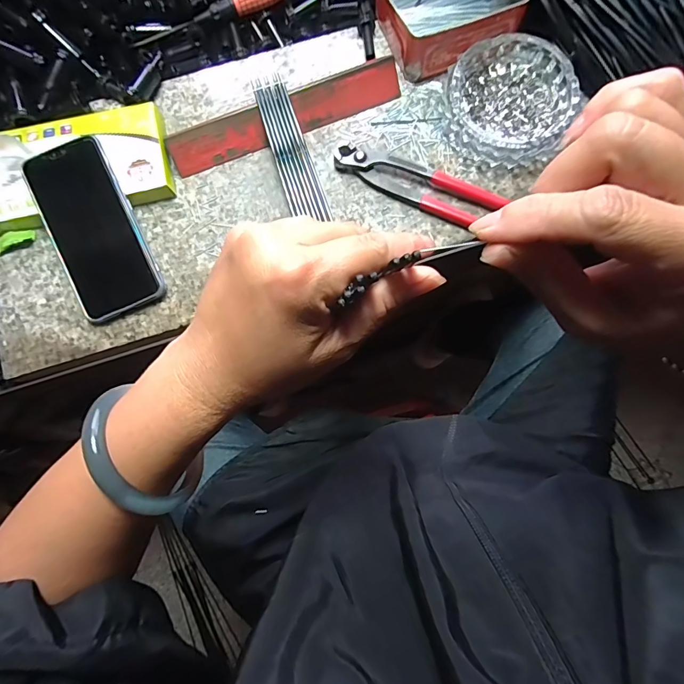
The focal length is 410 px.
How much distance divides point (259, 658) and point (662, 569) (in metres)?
0.186

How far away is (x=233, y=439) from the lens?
507 millimetres

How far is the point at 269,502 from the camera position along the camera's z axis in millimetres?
452

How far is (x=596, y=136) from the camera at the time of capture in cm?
13.1

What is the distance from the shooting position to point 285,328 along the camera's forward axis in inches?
6.19

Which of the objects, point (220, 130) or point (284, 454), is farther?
point (284, 454)

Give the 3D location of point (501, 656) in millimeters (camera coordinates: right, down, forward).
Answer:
(69, 136, 176)

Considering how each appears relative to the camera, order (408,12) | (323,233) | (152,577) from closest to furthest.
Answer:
(323,233), (408,12), (152,577)

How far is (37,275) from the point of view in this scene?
0.387 meters

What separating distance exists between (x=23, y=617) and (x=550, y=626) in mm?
237

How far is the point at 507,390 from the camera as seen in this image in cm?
52.6

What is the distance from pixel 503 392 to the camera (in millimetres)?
532

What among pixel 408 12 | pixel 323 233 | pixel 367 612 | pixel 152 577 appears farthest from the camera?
pixel 152 577

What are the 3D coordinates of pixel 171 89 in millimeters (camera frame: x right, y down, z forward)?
(-176, -261, 420)

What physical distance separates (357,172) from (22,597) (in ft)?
1.251

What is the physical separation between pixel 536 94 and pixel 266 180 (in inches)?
10.83

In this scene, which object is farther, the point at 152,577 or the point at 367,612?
the point at 152,577

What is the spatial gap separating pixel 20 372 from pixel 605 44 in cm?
60.3

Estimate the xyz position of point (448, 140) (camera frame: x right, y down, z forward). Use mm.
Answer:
(104, -197, 399)

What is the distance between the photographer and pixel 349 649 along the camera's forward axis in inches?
7.72

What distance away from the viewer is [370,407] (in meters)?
1.273

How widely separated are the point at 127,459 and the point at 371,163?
321mm

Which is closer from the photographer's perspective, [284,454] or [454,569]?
[454,569]
